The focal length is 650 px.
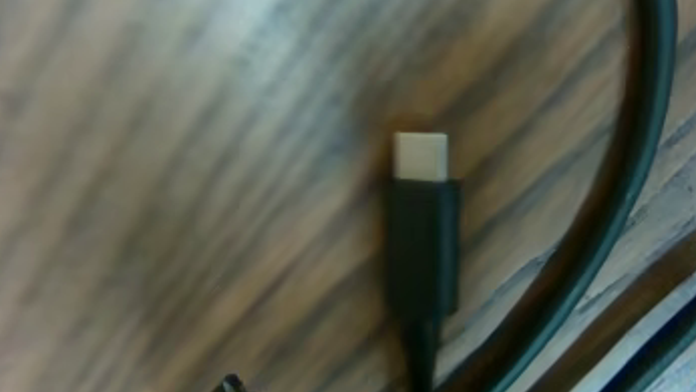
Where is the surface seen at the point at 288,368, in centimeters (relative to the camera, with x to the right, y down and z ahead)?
(-1.0, 3.0, 11.5)

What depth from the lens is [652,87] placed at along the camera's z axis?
96 mm

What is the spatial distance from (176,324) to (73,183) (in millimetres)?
30

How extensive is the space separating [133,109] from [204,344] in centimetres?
4.2

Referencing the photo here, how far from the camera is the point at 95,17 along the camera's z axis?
104mm

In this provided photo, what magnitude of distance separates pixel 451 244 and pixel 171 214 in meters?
0.047

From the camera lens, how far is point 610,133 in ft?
0.328

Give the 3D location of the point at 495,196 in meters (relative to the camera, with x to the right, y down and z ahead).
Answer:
(0.024, 0.000, 0.104)

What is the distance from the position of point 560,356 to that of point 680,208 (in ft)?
0.103

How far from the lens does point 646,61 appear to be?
9.6cm

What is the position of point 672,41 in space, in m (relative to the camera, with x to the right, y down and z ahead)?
(0.048, -0.023, 0.094)

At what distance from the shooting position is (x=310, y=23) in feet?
0.330

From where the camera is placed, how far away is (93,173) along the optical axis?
4.34 inches

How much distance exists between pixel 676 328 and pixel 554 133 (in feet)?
0.126

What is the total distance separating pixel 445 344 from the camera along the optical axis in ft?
0.362

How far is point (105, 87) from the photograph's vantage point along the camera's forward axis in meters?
0.106

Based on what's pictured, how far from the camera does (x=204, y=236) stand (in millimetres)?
111

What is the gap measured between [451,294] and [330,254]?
0.070 ft
